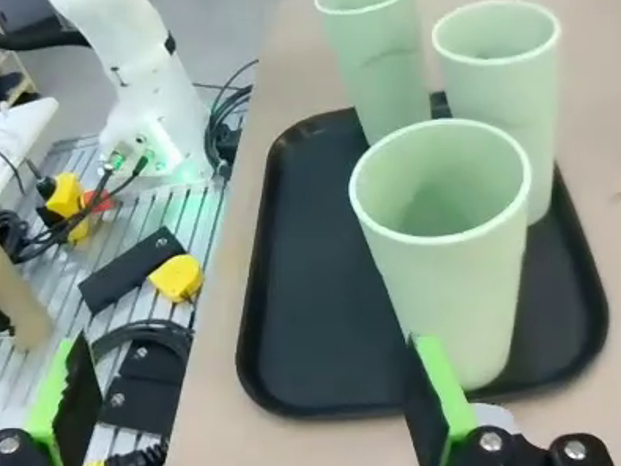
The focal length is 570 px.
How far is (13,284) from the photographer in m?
0.637

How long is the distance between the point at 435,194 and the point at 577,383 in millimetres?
157

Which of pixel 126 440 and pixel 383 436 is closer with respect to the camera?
pixel 383 436

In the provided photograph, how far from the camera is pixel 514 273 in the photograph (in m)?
0.281

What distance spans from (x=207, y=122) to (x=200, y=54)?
2.187 meters

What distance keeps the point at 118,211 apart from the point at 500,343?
67.1 centimetres

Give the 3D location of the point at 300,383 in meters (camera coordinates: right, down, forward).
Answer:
(-0.006, 0.104, 0.388)

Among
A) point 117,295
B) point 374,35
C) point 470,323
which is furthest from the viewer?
point 117,295

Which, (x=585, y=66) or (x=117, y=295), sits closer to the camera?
(x=585, y=66)

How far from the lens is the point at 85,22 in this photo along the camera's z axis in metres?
0.662

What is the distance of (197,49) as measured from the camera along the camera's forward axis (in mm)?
2931

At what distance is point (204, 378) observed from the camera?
41.9 cm

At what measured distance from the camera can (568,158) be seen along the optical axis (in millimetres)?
473

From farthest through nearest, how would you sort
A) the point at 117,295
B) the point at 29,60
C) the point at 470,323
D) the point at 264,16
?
the point at 29,60, the point at 264,16, the point at 117,295, the point at 470,323

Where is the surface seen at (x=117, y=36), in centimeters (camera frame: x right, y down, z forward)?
(-25.7, -26.3, 70.6)

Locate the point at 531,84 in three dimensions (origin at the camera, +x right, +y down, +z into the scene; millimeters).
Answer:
(140, -90, 331)

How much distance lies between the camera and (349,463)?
34.4 cm

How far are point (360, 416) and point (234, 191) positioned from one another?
0.285 m

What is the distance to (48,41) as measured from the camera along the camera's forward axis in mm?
756

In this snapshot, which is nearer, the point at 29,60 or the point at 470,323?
the point at 470,323

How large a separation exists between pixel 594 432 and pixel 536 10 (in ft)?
0.903

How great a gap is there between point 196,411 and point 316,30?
566 mm

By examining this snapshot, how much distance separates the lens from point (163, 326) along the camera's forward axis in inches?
25.44
